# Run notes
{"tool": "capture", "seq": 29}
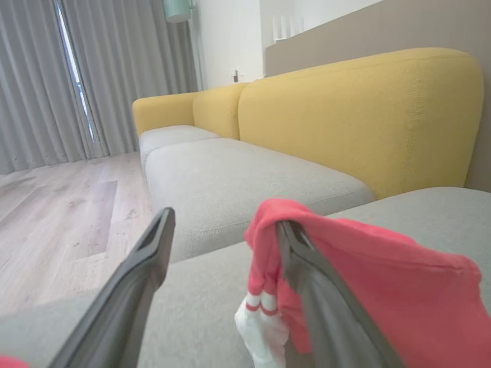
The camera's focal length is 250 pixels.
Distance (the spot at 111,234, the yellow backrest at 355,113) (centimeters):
117
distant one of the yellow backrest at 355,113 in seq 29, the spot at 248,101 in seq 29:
spot at 248,101 in seq 29
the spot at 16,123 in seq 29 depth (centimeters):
268
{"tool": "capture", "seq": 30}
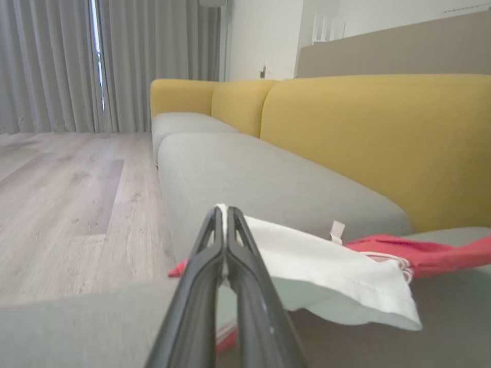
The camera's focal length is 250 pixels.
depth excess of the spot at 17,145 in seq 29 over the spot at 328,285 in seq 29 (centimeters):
266
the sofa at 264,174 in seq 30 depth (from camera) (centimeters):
73
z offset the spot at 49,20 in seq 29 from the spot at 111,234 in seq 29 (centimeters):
140
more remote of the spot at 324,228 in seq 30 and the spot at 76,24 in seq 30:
spot at 76,24 in seq 30
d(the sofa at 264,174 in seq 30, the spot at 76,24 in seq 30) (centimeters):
322
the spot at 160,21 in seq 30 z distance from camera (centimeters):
293
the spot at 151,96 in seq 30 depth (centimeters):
248
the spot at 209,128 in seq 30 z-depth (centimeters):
159
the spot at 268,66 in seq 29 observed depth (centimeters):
177
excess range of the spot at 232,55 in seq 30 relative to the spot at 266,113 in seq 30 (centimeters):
136
